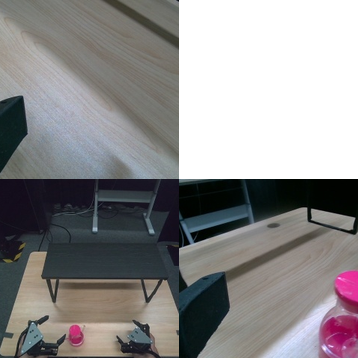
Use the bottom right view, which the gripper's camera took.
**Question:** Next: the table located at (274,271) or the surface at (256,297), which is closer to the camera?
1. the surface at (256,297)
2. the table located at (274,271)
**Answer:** 1.

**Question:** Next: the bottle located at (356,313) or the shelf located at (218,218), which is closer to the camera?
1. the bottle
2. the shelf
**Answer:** 1.

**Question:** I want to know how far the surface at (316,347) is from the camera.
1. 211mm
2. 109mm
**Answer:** 1.

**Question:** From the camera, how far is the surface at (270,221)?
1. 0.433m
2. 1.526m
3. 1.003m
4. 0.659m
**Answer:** 4.

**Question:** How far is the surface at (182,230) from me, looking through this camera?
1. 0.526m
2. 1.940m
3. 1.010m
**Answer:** 2.

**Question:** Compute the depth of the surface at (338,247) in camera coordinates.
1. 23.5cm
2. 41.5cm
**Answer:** 2.

